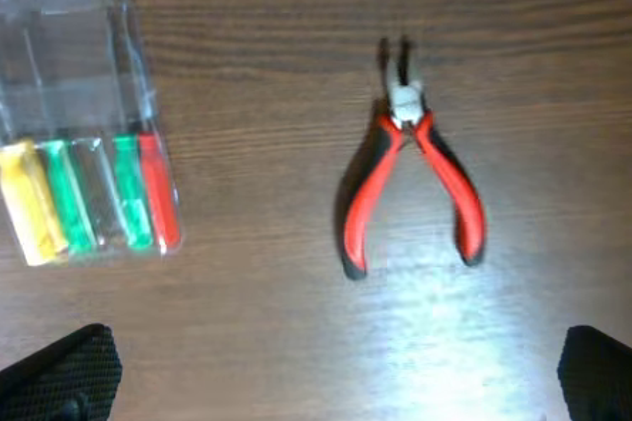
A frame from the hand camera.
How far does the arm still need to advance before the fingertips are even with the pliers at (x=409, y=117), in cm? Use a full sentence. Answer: The fingertips would draw even with the pliers at (x=409, y=117) after a forward move of 12.8 cm.
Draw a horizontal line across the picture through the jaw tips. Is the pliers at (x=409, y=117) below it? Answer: Nope.
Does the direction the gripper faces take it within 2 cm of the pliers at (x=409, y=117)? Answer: nope
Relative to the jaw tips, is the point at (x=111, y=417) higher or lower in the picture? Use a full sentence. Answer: The point at (x=111, y=417) is lower in the picture.
